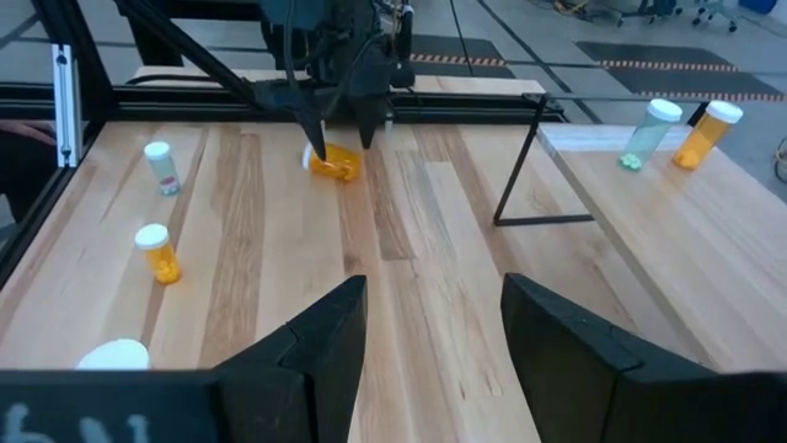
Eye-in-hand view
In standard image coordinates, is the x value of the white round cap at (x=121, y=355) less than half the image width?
Yes
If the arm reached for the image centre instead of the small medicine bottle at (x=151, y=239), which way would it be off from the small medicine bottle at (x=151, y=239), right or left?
Right
